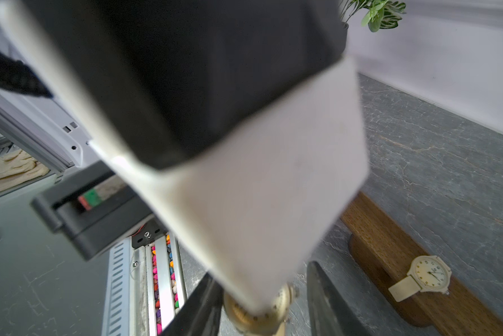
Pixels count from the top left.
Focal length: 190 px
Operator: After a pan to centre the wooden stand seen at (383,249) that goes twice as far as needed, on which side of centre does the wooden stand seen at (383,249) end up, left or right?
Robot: left
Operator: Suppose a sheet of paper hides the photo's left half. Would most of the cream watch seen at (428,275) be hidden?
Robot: no
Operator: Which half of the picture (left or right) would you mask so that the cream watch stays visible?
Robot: left
